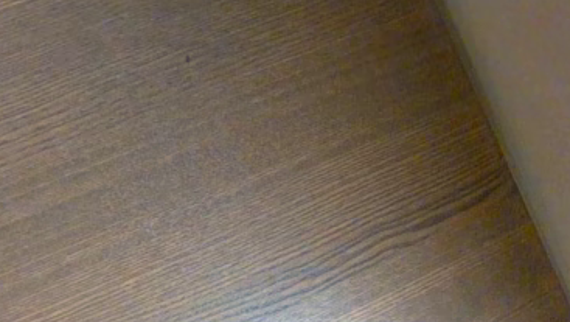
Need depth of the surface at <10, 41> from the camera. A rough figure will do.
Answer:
It's 33 cm away.
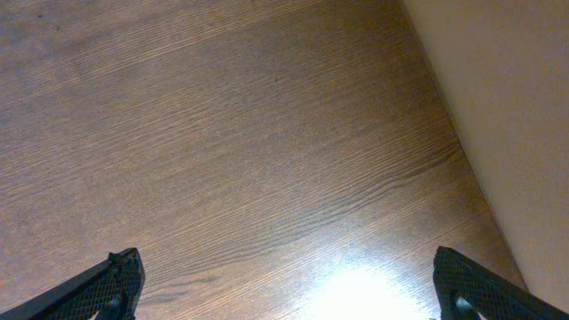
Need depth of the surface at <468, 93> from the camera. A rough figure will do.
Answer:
It's 36 cm away.
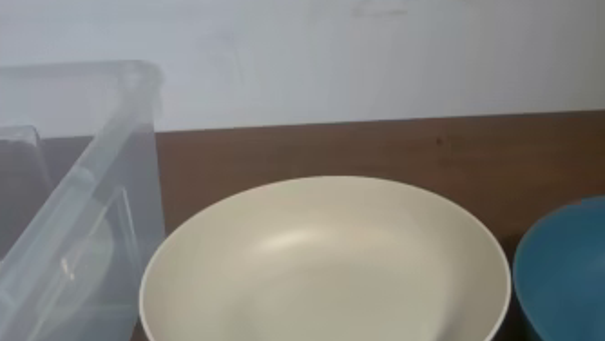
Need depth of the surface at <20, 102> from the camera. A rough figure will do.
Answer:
It's 40 cm away.
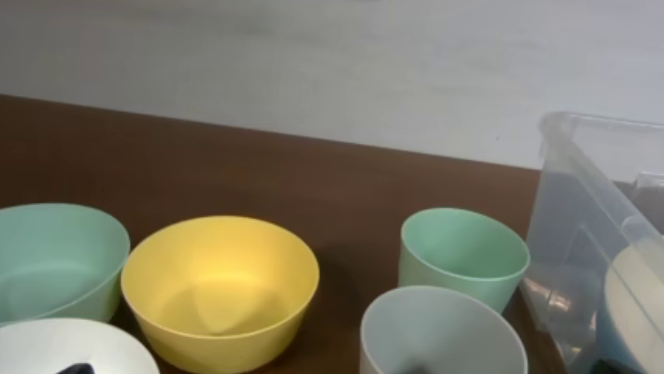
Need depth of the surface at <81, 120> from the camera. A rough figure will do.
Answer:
It's 61 cm away.
